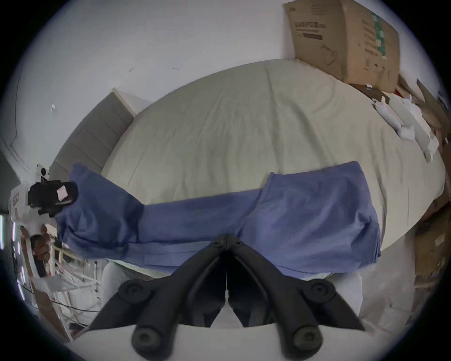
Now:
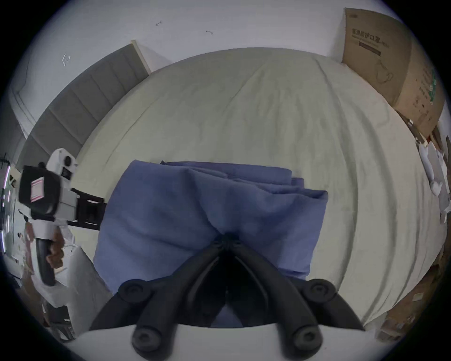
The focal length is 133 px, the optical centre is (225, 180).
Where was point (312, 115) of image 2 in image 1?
[251, 128]
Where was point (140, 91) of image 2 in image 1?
[132, 134]
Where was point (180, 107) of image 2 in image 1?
[167, 147]
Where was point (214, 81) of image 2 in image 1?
[186, 120]
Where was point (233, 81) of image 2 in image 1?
[199, 116]
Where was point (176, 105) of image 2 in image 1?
[164, 145]
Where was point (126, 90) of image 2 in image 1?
[118, 134]
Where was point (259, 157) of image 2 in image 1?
[216, 168]
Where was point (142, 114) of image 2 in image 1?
[141, 156]
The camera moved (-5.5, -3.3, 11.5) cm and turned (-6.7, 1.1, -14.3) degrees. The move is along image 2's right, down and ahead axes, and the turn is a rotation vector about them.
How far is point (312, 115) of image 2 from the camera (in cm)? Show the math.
In image 1: (251, 128)
Lens distortion: too large to triangulate
Depth ~ 17.8 cm
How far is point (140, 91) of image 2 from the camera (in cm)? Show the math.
In image 1: (132, 134)
Lens distortion: too large to triangulate
Depth ~ 47.7 cm
